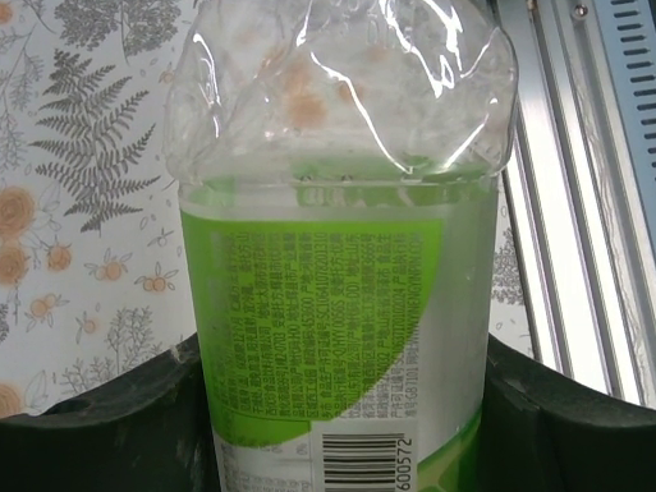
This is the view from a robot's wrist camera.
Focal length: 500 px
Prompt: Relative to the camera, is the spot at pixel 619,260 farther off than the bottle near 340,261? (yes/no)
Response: Yes.

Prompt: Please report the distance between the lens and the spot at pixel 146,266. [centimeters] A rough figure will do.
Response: 37 centimeters.

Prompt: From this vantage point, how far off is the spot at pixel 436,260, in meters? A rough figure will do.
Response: 0.07 meters.

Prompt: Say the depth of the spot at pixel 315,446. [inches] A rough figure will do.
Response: 3 inches.

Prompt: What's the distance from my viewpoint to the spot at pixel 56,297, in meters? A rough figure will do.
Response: 0.37 meters.

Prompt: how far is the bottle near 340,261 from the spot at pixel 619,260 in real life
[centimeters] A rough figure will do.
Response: 34 centimeters.

